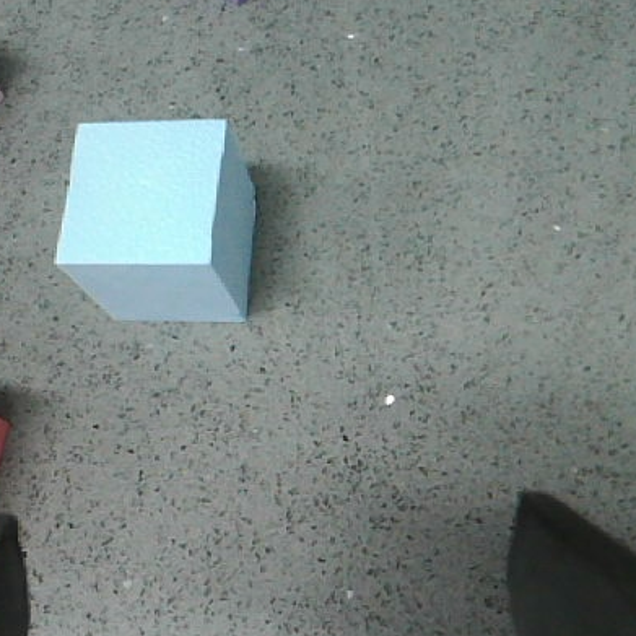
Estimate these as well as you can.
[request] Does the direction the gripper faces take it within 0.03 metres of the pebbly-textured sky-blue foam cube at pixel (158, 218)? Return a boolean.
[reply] False
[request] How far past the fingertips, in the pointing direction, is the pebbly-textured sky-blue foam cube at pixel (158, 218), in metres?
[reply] About 0.189 metres, forward only.
